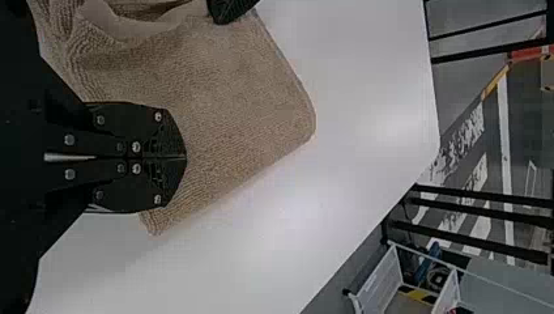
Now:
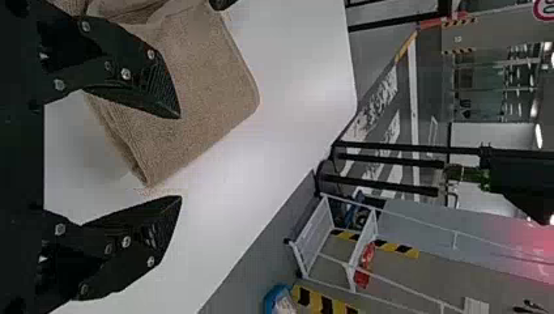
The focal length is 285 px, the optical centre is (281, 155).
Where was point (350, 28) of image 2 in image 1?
[432, 60]
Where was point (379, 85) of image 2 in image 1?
[461, 124]
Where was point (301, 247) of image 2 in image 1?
[362, 302]
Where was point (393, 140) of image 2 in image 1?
[479, 187]
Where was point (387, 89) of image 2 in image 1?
[471, 129]
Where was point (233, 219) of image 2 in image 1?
[272, 283]
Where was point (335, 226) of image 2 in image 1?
[404, 282]
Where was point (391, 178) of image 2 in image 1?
[475, 232]
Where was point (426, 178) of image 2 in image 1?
[523, 236]
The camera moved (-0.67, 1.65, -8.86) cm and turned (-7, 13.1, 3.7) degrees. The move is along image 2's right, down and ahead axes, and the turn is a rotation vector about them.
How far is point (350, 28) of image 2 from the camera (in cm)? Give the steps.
In image 1: (432, 60)
Lens distortion: small
Without the rotation = (432, 60) rotated by (7, -13.1, -3.7) degrees = (354, 22)
Shift in y = 22 - 28 = -6 px, too small to triangulate
Estimated depth ≈ 155.0 cm
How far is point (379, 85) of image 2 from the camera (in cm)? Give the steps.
In image 1: (461, 124)
Lens distortion: small
Without the rotation = (461, 124) rotated by (7, -13.1, -3.7) degrees = (380, 85)
Shift in x = 380 - 379 = 1 px, too small to triangulate
Estimated depth ≈ 354.4 cm
